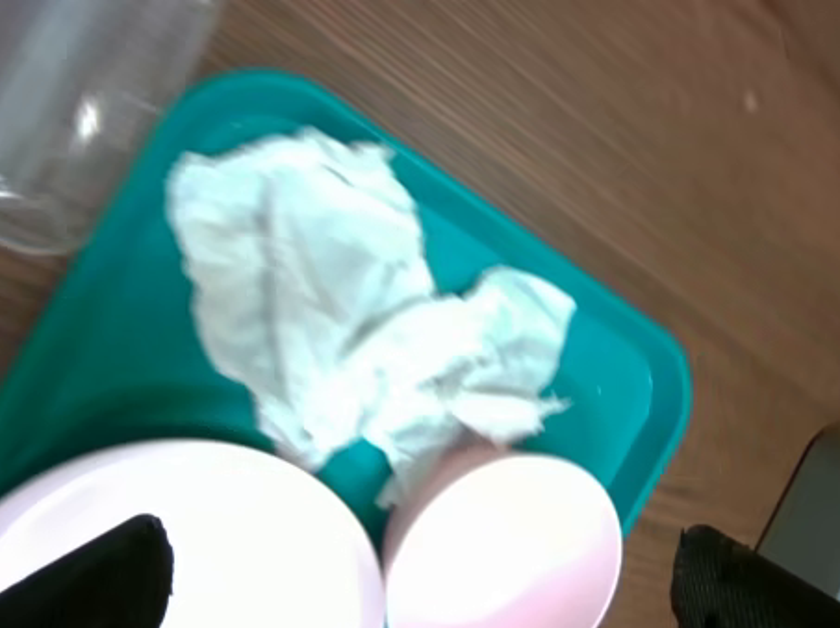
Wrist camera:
The teal tray located at x=112, y=382 closer than 400 mm to the fingertips? Format: JSON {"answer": true}
